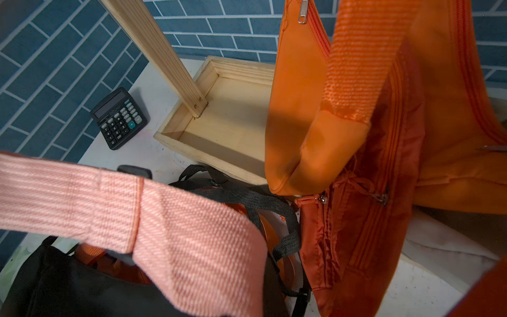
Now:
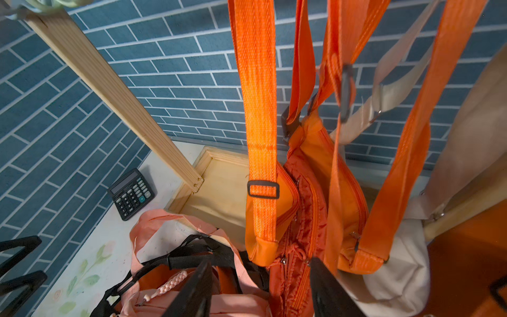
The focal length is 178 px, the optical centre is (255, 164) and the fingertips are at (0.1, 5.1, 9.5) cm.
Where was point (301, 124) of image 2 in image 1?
out of view
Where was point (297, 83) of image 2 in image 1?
out of view
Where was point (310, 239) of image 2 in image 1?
[381, 163]
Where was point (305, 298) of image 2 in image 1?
[377, 249]
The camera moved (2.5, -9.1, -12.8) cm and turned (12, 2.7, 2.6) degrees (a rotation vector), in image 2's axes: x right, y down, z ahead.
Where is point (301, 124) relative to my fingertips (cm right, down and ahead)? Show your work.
In image 1: out of view, so can't triangulate
Depth by eye ~ 29.2 cm
Right of the camera ~ 7.4 cm
Down from the camera ~ -6.1 cm
From the fingertips = (right, down, depth) - fingertips = (7.4, -6.1, 29.2) - (0.1, 5.1, 9.5) = (7.3, -11.2, 19.7) cm
Is that point where the fingertips would close? no
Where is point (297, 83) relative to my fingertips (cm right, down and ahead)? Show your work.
In image 1: out of view, so can't triangulate
Depth by eye ~ 18.6 cm
Right of the camera ~ 4.3 cm
Down from the camera ~ -7.8 cm
From the fingertips = (right, down, depth) - fingertips = (4.3, -7.8, 18.6) - (0.1, 5.1, 9.5) = (4.2, -12.9, 9.1) cm
Is that point where the fingertips would close? no
